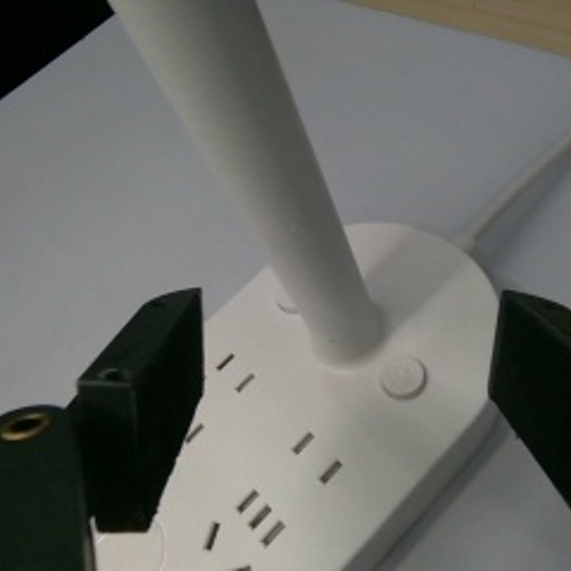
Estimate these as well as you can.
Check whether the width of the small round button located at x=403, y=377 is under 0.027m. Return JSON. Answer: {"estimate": true}
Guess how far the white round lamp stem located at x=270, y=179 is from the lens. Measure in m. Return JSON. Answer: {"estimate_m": 0.109}
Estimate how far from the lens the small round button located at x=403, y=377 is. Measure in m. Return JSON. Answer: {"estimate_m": 0.163}
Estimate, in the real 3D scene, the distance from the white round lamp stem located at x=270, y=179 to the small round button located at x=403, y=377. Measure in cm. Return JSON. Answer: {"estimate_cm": 8.5}
